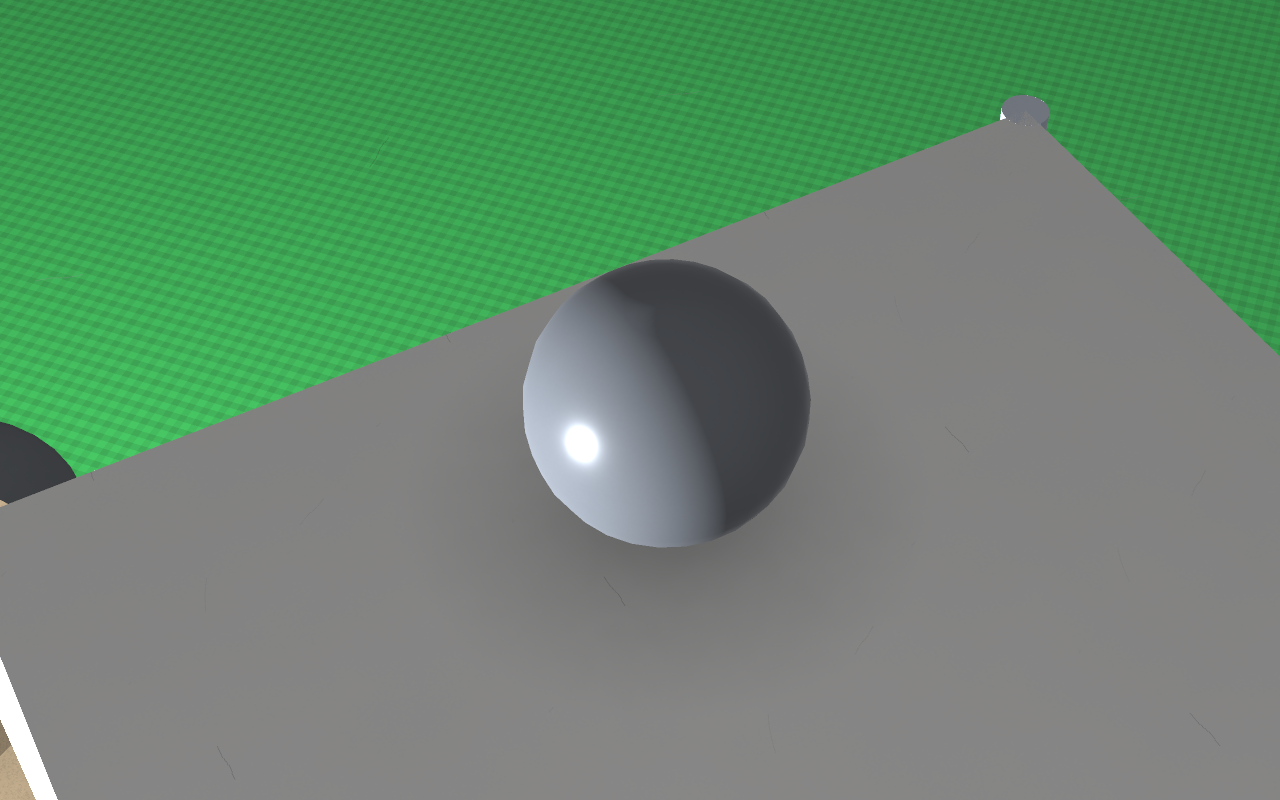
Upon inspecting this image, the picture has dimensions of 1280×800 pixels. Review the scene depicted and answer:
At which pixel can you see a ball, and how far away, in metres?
(666, 403), 0.442 metres

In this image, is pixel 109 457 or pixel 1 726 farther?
pixel 109 457

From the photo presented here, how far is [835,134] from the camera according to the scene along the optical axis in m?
1.41

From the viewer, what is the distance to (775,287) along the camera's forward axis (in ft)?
1.80

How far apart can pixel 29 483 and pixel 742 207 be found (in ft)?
1.61

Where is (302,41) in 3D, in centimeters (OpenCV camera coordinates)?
(-24.6, -26.1, 148.9)

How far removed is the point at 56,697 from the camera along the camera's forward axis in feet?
1.52

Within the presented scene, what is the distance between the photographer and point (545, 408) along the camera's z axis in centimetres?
45.6

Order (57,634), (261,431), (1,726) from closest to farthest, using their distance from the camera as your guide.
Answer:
(57,634), (261,431), (1,726)

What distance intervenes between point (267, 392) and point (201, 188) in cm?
19.8

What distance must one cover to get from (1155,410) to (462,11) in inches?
42.04

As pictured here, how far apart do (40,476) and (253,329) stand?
170mm

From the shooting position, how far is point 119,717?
1.506 feet

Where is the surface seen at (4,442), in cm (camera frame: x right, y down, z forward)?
(-37.7, 2.5, 121.4)

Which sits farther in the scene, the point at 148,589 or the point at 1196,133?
the point at 1196,133

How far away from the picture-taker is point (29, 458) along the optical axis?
3.957ft

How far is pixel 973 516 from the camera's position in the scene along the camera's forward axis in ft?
1.62

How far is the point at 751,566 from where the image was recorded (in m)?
0.48
